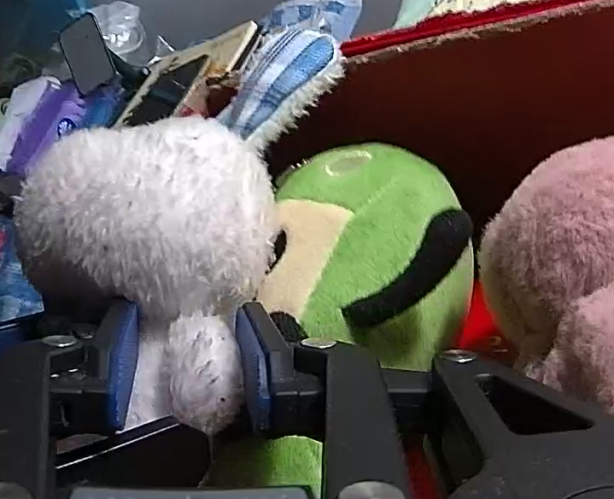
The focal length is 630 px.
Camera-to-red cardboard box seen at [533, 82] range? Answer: 7.4 inches
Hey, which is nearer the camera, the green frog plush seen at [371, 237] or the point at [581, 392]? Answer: the point at [581, 392]
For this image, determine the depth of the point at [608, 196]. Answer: 5.2 inches
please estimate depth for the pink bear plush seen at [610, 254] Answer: 5.1 inches
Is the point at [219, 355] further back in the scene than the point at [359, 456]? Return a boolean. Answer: true
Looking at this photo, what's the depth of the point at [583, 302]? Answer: 5.0 inches
